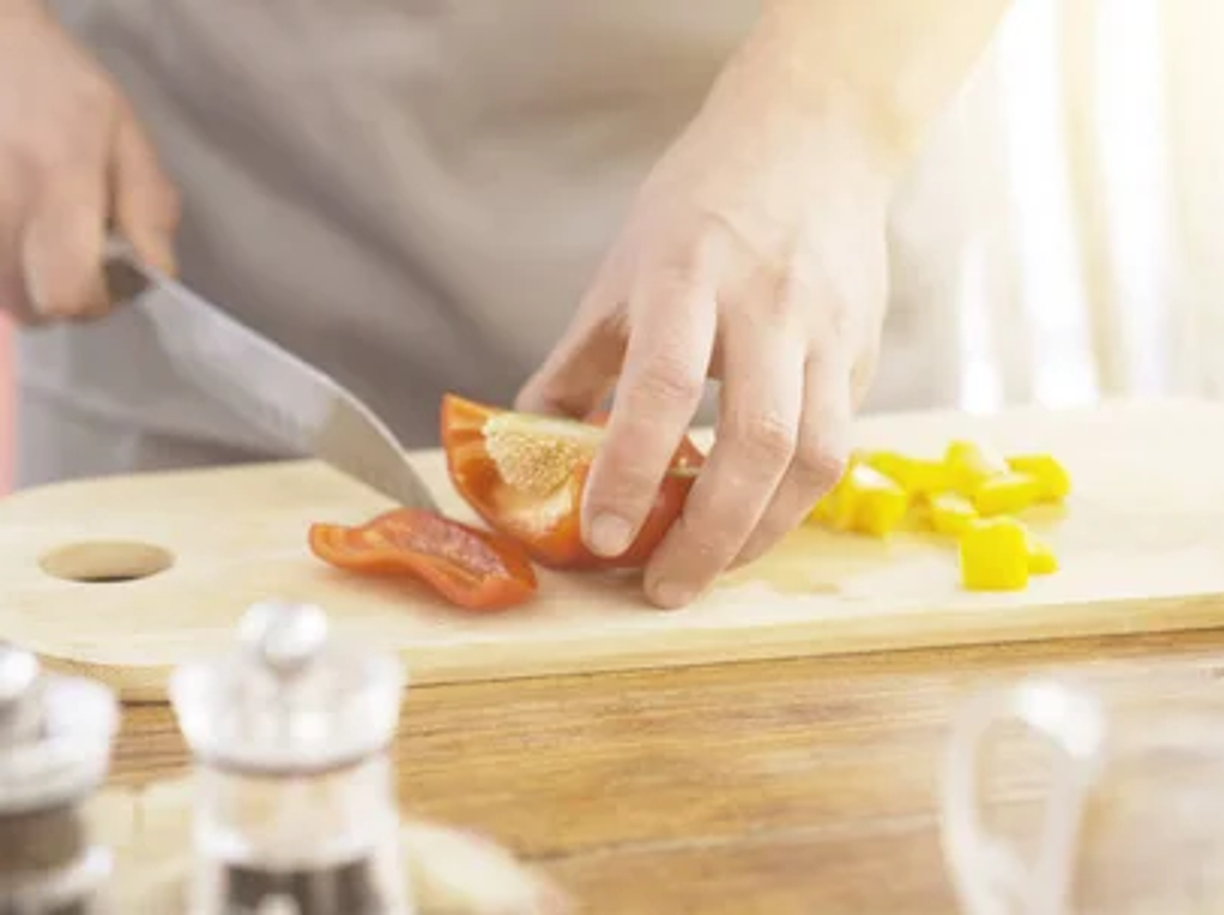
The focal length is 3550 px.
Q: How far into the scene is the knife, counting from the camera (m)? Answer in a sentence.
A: The knife sits 1.3m from the camera.
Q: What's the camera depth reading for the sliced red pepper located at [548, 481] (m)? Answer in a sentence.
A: The sliced red pepper located at [548, 481] appears at a camera distance of 1.2m.
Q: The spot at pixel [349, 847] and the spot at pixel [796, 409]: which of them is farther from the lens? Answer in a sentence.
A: Checking the spot at pixel [349, 847] against the spot at pixel [796, 409], the farther from the camera turns out to be the spot at pixel [796, 409].
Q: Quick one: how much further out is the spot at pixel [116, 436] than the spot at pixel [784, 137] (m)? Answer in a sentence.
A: Along the optical axis, the spot at pixel [116, 436] is offset behind the spot at pixel [784, 137] by 0.2m.
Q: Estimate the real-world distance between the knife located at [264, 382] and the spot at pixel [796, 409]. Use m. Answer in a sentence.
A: From the knife located at [264, 382] to the spot at pixel [796, 409] it is 0.2m.
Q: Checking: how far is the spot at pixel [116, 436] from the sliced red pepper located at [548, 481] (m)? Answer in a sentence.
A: The distance separating the spot at pixel [116, 436] and the sliced red pepper located at [548, 481] is roughly 0.3m.
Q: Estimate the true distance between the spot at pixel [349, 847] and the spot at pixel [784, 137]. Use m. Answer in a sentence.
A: The vector from the spot at pixel [349, 847] to the spot at pixel [784, 137] has a length of 0.5m.
